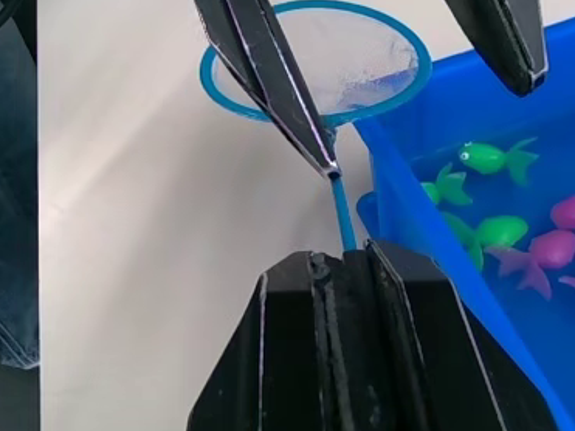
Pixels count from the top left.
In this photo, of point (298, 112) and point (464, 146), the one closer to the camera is point (298, 112).
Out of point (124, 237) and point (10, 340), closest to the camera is point (124, 237).
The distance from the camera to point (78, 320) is 12 inches.
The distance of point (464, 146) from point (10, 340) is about 28 inches.
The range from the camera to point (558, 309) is 10 inches.
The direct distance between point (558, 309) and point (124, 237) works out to 9 inches.
